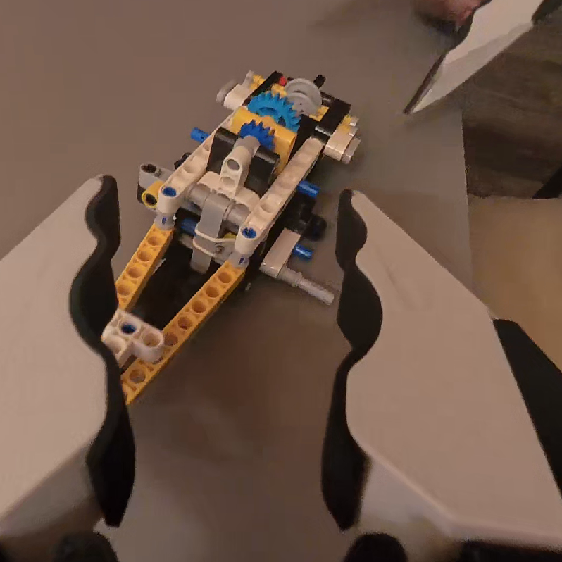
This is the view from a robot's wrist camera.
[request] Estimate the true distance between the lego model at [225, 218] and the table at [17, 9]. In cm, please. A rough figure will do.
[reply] 21 cm.
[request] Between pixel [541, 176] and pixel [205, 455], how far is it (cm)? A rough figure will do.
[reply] 137 cm.
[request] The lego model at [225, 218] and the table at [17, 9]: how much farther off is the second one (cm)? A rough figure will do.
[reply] 10 cm.
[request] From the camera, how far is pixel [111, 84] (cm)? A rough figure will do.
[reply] 28 cm.
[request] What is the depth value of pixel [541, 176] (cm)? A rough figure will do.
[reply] 137 cm.
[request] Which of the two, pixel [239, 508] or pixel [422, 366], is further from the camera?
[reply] Pixel [239, 508].
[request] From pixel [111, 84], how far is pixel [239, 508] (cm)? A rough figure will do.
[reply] 21 cm.
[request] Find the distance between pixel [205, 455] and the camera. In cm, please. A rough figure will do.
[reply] 20 cm.
